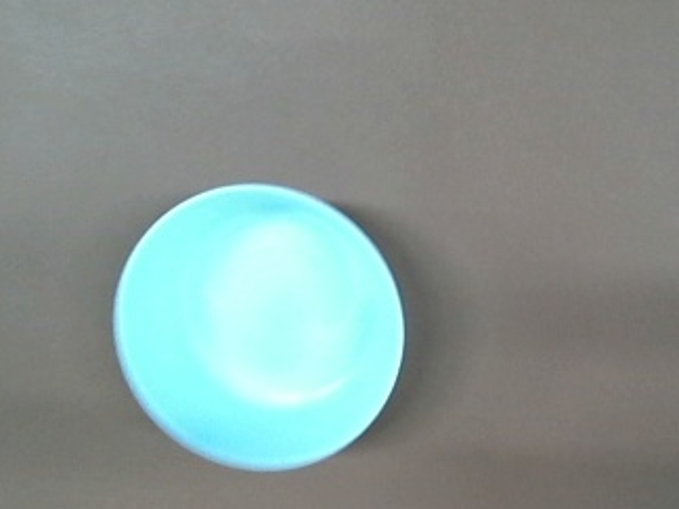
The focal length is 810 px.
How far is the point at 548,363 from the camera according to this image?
0.359 m

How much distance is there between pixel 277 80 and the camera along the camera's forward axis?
1.183 ft

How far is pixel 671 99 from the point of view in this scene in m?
0.338

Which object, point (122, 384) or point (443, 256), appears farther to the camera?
point (122, 384)

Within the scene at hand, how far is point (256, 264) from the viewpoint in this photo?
368mm

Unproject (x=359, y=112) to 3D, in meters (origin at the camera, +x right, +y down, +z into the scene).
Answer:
(0.009, -0.060, 0.357)

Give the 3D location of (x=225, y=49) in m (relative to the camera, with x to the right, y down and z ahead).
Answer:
(-0.047, -0.085, 0.362)

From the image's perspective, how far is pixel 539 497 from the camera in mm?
367

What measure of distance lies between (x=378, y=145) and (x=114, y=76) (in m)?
0.117

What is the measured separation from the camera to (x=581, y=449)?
361 millimetres

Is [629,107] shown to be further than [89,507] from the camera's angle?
No

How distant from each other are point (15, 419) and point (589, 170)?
292 millimetres

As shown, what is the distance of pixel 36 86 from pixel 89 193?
49 mm

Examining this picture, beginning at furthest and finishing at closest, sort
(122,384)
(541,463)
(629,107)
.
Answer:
(122,384)
(541,463)
(629,107)

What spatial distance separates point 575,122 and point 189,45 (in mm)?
166

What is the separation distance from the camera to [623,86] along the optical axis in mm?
340

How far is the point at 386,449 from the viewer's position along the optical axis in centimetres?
37.5

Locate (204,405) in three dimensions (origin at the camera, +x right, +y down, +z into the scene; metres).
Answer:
(-0.060, 0.068, 0.364)

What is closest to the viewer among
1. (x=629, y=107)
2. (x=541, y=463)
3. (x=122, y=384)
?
(x=629, y=107)

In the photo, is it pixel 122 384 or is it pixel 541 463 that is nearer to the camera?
pixel 541 463

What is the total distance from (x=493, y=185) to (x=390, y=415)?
115 mm

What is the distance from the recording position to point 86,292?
0.386 metres

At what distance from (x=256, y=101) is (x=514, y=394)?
17.2 cm
